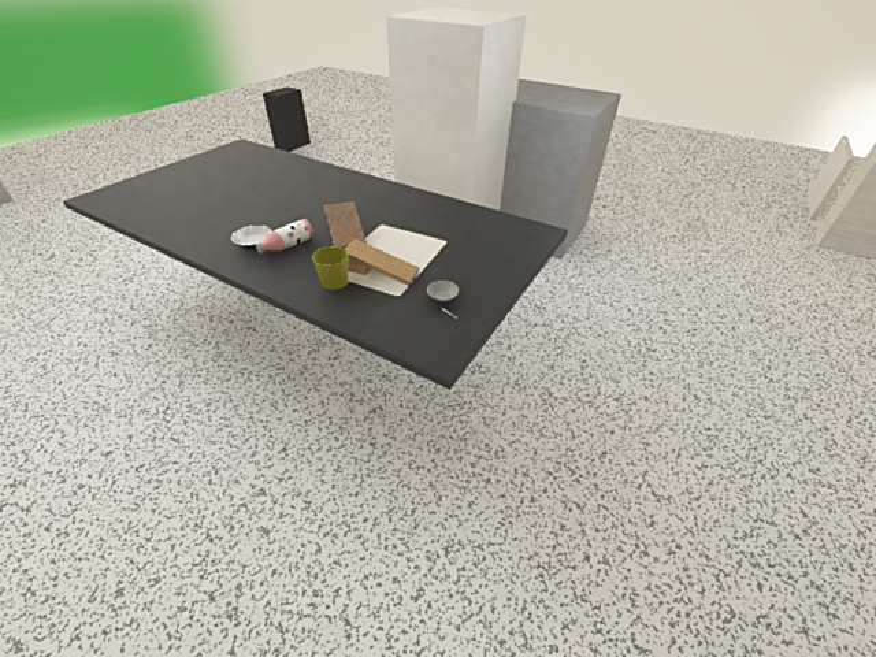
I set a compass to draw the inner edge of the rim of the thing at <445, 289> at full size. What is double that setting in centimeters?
8.4

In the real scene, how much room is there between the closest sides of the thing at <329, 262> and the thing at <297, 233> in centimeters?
18.9

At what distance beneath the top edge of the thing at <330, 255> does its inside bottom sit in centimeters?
8.1

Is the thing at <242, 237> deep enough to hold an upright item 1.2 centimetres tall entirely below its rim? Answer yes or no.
Yes

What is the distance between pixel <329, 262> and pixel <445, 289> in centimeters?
34.6

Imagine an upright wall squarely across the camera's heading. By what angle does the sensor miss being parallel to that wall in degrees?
42

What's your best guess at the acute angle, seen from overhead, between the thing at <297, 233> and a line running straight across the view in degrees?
46

